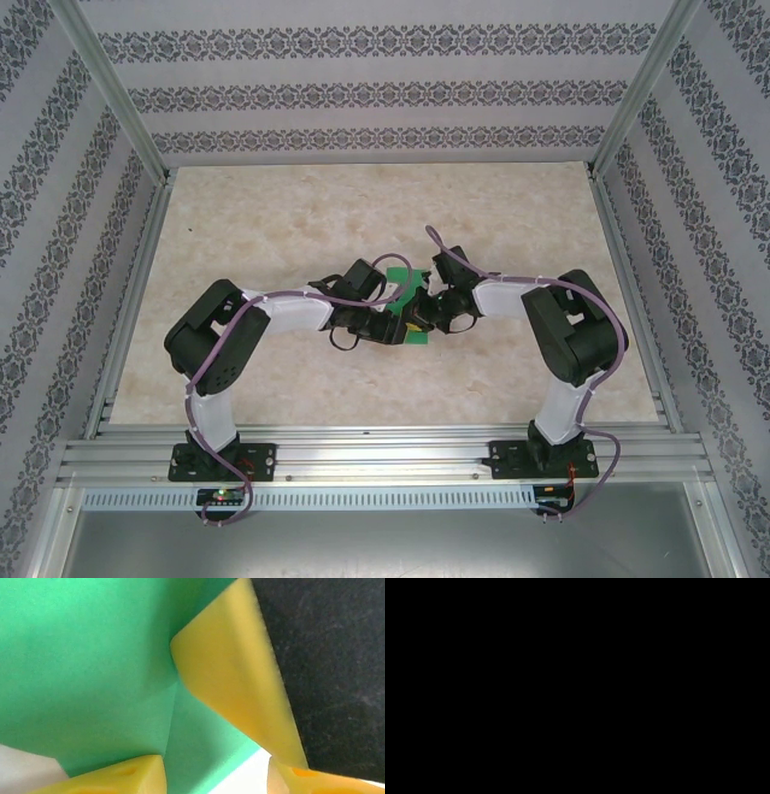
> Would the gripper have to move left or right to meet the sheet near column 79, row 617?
left
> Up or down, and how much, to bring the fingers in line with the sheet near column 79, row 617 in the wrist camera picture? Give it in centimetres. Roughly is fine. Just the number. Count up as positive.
+5
